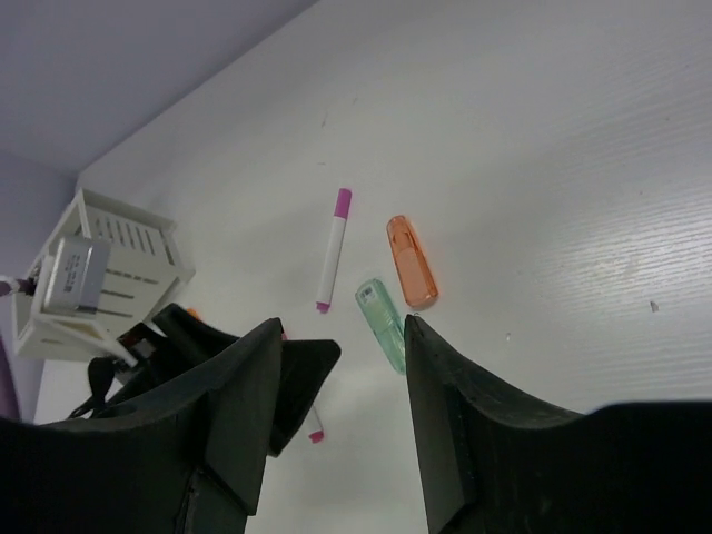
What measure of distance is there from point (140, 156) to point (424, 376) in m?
0.790

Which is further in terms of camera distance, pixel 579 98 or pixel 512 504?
pixel 579 98

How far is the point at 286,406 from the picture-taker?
0.254 metres

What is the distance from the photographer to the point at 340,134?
1.542ft

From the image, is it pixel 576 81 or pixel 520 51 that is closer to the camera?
pixel 576 81

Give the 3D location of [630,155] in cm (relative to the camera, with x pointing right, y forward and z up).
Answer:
(18.5, 29.6, 7.8)

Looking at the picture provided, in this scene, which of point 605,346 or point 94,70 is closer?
point 605,346

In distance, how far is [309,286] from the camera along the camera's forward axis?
0.436 meters

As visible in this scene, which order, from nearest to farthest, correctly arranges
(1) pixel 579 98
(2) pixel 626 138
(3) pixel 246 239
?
(2) pixel 626 138 → (1) pixel 579 98 → (3) pixel 246 239

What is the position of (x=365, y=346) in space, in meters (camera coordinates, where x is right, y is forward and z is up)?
(0.006, 0.380, -0.066)

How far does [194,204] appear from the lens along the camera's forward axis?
607 millimetres

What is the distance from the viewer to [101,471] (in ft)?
0.164

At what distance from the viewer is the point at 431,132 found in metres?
0.399

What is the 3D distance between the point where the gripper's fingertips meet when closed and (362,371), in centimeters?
23.6

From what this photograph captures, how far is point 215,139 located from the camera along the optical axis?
0.622 meters

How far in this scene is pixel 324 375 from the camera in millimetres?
278

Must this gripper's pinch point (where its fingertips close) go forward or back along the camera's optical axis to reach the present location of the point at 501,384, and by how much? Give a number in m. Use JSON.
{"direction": "back", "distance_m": 0.060}

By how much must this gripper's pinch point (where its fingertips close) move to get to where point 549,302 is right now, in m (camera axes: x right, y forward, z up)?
(0.136, 0.152, -0.003)

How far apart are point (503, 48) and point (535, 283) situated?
21.5 centimetres

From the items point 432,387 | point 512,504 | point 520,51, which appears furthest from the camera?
point 520,51

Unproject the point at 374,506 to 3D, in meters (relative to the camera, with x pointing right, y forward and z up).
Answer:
(0.012, 0.338, -0.183)

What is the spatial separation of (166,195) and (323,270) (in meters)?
0.368

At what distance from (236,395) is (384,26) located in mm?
490

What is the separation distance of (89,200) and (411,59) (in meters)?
0.402

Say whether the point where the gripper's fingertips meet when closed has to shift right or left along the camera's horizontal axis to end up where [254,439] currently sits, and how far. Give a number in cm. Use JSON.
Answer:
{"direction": "left", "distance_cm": 2.1}

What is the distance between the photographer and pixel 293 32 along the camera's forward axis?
1.913 ft

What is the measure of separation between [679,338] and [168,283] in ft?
1.714
